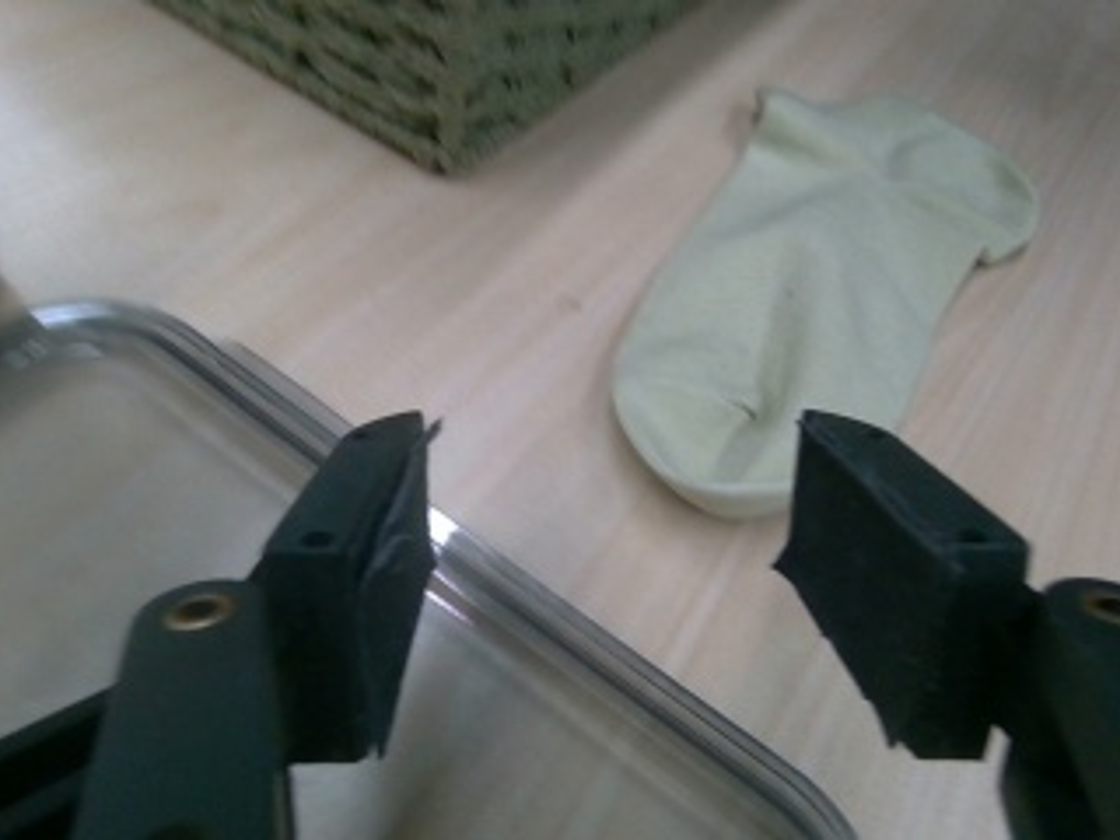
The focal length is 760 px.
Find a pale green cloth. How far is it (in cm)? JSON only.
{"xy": [866, 204], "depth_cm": 23.8}
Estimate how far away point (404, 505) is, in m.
0.092
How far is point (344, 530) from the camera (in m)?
0.077
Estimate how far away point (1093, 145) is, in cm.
28.6
